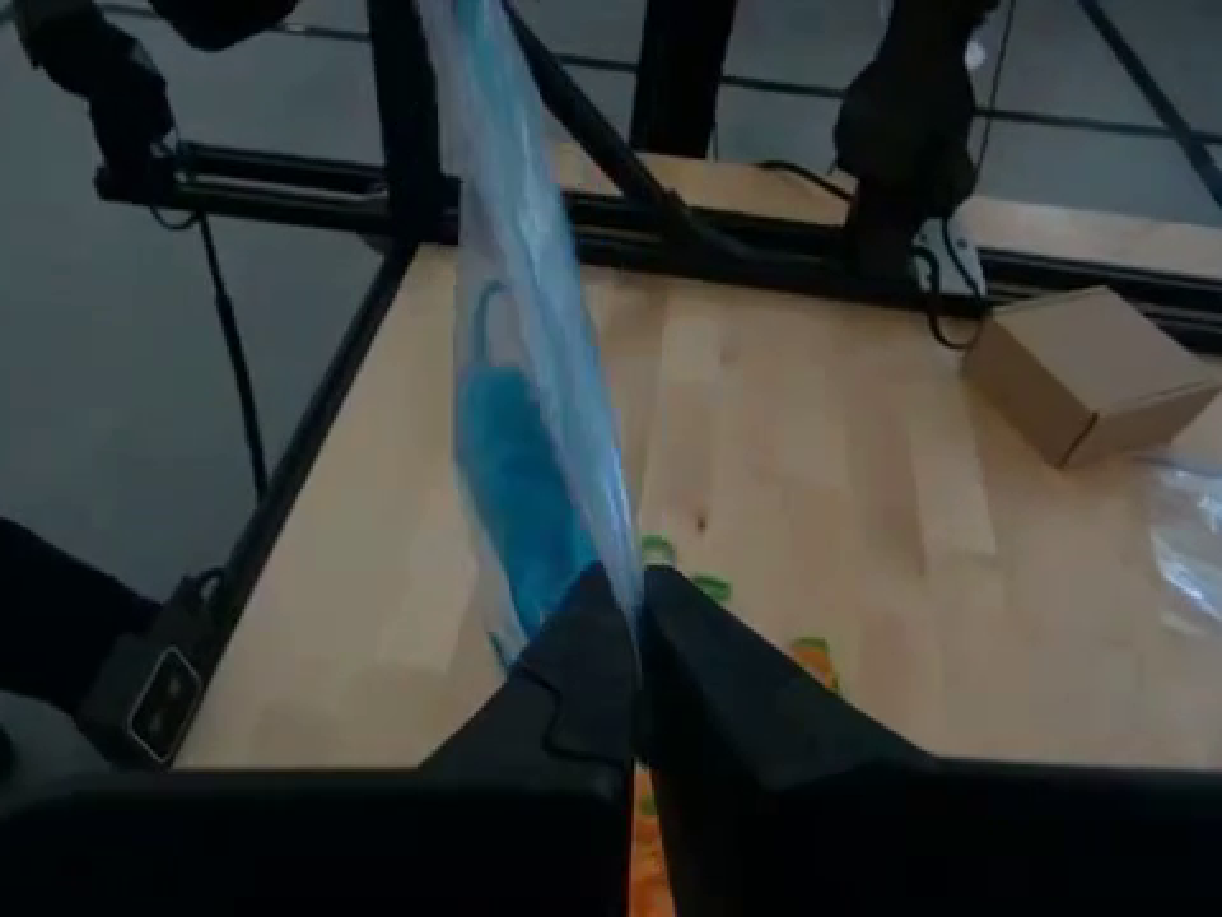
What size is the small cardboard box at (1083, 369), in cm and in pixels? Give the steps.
True span ≈ 12.8 cm
Opposite edges: (1017, 303), (1157, 443)
Span in the image = √((1157 - 1017)² + (443 - 303)²) = 198 px
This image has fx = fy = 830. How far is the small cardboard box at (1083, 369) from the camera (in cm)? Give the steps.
Depth = focal length · true span / span in the image = 830 · 12.8 / 198 = 53.7 cm
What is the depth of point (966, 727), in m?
0.42
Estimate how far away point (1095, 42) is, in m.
2.86
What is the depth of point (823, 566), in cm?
48.3
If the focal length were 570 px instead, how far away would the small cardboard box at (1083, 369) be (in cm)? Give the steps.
Depth = focal length · true span / span in the image = 570 · 12.8 / 198 = 36.8 cm
